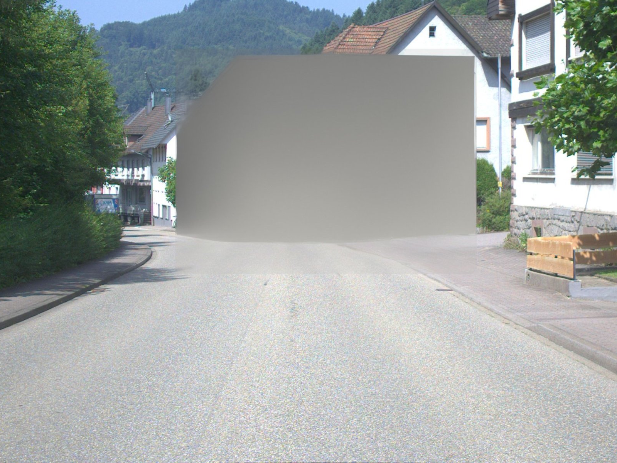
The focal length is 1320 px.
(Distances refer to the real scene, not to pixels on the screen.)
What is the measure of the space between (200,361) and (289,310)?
646 centimetres

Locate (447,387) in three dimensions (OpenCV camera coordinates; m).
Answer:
(1.21, 1.34, 11.46)

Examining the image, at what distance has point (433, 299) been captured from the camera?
22536 millimetres

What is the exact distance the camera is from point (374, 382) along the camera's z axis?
11731 mm

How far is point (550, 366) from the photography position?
13.2 m

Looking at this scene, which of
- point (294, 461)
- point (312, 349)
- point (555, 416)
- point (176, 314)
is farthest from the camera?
point (176, 314)

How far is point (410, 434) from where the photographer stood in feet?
29.9

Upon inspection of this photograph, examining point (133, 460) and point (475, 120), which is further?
point (475, 120)

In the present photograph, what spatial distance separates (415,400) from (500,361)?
3041 mm

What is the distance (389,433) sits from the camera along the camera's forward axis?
9150 millimetres

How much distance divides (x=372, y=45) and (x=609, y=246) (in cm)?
4791

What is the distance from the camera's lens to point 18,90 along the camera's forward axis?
1114 inches

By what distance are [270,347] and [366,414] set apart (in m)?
4.72

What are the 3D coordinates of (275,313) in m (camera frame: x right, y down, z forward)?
(-0.47, 1.17, 19.11)

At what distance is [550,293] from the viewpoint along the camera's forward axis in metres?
22.3

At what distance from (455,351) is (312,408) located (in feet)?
14.7

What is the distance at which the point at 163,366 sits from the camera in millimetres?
13091

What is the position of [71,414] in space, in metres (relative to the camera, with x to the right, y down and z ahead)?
(-1.81, 1.39, 10.09)

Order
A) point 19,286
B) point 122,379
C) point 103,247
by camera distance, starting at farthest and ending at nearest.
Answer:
point 103,247 > point 19,286 > point 122,379

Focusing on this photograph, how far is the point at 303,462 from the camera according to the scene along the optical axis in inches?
316

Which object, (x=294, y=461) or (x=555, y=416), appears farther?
(x=555, y=416)

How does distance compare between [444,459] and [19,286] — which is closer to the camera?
[444,459]

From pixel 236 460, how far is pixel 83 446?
120cm
